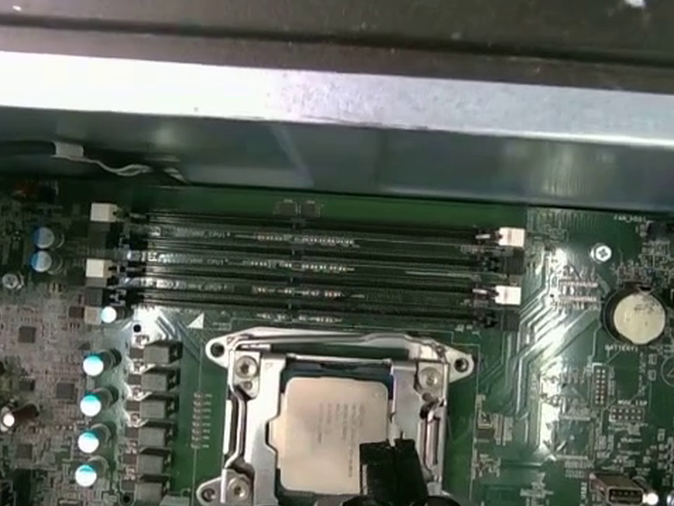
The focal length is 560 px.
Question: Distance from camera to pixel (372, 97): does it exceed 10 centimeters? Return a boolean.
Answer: false

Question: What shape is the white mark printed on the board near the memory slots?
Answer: A triangle

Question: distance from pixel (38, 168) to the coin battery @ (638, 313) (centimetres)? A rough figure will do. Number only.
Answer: 23

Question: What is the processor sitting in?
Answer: The processor is sitting in a metal socket frame on the circuit board.

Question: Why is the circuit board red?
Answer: It isn't red; it's green.

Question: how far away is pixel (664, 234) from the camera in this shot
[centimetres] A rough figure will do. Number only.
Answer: 21

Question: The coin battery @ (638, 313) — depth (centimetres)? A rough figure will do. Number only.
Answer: 21

